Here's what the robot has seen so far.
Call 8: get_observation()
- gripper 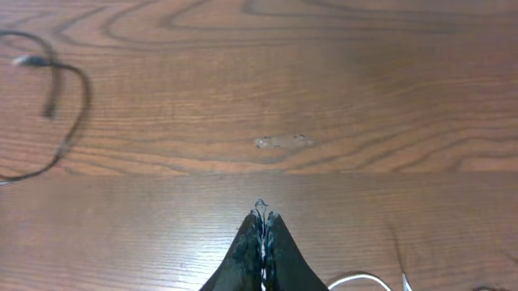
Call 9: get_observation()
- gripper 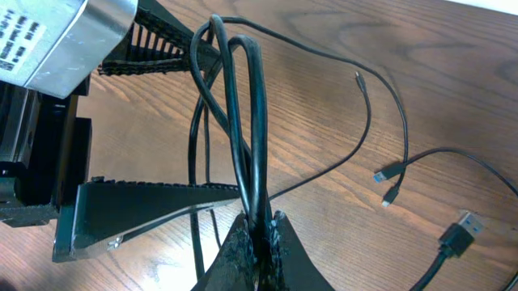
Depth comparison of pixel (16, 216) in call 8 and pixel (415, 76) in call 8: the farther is pixel (16, 216) in call 8.
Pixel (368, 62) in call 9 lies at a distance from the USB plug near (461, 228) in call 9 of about 0.267 meters.
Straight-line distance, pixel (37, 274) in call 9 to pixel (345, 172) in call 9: 0.540 meters.
